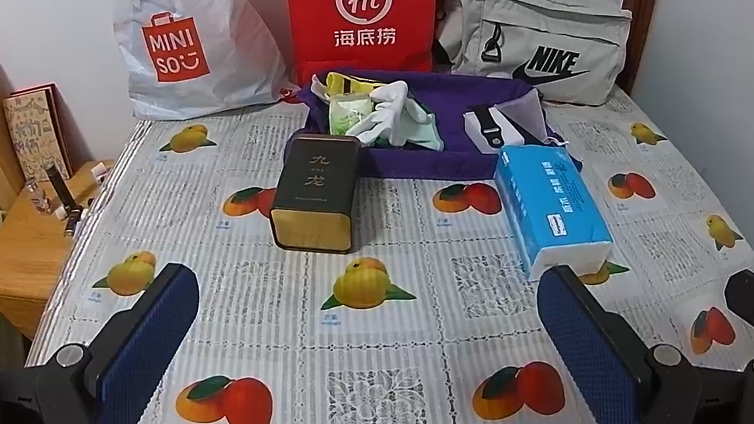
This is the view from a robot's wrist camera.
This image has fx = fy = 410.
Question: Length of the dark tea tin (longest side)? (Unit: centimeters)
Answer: 13.2

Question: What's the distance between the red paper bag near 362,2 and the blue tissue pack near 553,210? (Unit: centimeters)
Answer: 40.3

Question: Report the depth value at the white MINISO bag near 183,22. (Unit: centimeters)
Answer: 47.9

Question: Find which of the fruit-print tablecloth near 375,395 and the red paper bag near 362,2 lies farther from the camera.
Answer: red paper bag

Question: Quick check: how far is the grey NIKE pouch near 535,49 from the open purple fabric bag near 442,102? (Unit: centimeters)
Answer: 17.8

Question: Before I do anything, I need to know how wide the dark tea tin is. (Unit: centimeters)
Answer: 7.8

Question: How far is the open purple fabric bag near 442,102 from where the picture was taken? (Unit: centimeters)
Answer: 63.0

